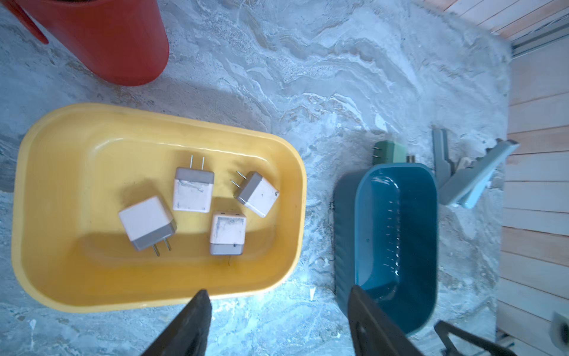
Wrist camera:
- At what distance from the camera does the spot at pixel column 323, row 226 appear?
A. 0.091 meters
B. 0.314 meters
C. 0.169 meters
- B
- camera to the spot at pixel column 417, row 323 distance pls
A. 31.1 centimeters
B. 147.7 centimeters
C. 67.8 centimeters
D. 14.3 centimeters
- A
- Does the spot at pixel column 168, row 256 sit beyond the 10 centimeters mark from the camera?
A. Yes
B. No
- A
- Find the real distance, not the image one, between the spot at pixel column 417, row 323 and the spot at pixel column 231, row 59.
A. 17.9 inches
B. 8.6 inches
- A
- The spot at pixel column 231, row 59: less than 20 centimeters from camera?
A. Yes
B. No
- B
